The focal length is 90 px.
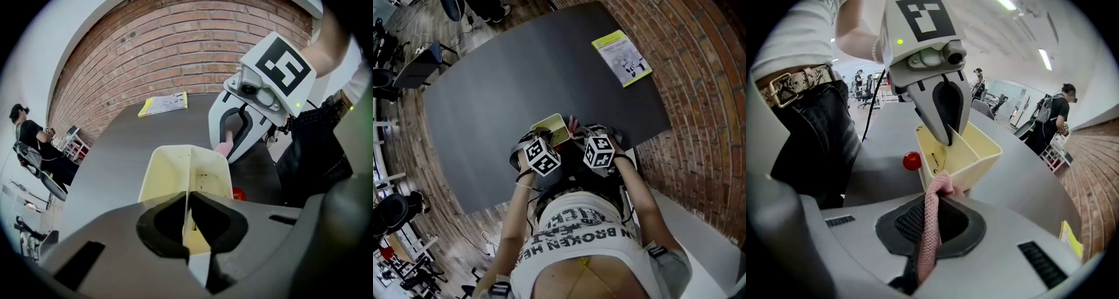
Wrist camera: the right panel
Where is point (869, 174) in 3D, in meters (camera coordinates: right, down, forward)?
(-0.139, 0.055, 0.158)

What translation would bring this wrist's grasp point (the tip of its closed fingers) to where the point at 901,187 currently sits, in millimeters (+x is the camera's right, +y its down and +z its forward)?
(-57, 21, 45)

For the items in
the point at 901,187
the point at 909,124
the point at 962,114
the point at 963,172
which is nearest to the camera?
the point at 963,172

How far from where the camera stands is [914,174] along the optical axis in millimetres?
179

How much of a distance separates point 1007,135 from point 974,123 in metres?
0.222

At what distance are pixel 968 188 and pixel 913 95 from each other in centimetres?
17.7

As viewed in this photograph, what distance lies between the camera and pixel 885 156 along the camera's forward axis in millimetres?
202

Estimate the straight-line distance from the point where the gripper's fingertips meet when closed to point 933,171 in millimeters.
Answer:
74

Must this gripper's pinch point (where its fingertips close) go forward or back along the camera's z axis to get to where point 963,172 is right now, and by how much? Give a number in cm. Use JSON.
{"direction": "back", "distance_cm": 2.0}

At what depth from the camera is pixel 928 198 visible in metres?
0.086

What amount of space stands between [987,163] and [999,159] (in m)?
0.222

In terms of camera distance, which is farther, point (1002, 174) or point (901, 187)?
point (1002, 174)

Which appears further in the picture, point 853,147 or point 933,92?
point 853,147

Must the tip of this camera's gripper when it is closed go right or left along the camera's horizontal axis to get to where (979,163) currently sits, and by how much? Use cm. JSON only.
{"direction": "right", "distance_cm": 5.4}

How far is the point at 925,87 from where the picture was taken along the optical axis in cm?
9.0

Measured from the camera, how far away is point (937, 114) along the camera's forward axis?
106mm

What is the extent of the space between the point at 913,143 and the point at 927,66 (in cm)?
20.1

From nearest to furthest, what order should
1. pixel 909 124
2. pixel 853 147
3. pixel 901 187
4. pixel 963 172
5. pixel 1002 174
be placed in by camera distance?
pixel 963 172 < pixel 901 187 < pixel 853 147 < pixel 1002 174 < pixel 909 124

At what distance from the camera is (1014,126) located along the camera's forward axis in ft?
10.971

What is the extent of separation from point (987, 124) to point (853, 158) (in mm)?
660

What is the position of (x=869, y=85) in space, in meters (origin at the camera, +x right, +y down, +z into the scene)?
(-2.437, -2.344, 2.398)

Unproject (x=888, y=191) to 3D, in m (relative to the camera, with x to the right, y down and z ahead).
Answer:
(-0.085, 0.080, 0.141)

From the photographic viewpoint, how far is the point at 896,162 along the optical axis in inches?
7.72

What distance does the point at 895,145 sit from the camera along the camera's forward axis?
239mm

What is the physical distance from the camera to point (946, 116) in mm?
134

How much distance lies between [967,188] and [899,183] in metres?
0.128

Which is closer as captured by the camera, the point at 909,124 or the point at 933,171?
the point at 933,171
